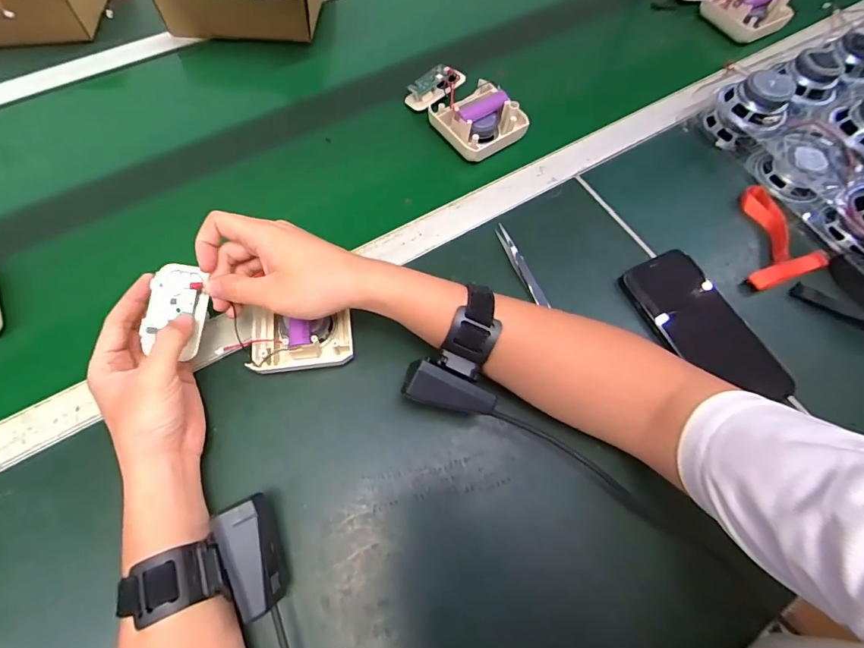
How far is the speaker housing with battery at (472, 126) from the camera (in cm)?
53.2
